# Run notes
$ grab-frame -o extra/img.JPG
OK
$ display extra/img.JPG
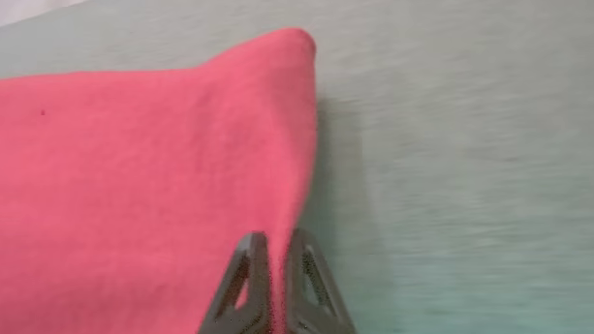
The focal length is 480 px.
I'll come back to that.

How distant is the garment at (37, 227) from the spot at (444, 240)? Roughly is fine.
About 107 millimeters.
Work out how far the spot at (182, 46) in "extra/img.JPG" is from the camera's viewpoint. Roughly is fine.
About 215 millimeters.
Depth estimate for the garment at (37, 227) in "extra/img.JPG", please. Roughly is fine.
About 124 millimeters.
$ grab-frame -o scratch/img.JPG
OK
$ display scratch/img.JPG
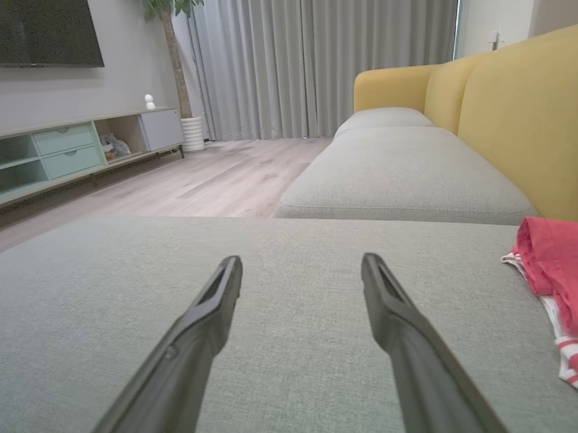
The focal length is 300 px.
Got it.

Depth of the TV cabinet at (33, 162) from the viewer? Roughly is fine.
About 1829 millimeters.
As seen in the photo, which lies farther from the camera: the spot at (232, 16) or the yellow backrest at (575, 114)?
The spot at (232, 16).
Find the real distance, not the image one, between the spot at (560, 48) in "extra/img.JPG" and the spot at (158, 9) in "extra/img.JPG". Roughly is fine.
About 184 millimeters.
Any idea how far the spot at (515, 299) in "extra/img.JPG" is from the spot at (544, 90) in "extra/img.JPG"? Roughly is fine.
About 65 millimeters.
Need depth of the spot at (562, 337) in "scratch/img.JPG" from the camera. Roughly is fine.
About 191 millimeters.
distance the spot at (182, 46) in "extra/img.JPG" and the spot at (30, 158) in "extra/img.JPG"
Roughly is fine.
About 94 millimeters.
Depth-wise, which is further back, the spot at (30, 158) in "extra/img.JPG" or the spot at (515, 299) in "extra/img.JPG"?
The spot at (30, 158) in "extra/img.JPG".
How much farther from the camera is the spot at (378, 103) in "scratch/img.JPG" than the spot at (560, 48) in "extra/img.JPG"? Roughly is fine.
2446 millimeters.
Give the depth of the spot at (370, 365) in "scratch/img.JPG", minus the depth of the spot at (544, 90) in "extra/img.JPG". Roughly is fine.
61 millimeters.
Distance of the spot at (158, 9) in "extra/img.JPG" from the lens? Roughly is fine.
About 248 millimeters.
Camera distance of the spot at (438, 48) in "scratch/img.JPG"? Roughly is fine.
About 2977 millimeters.
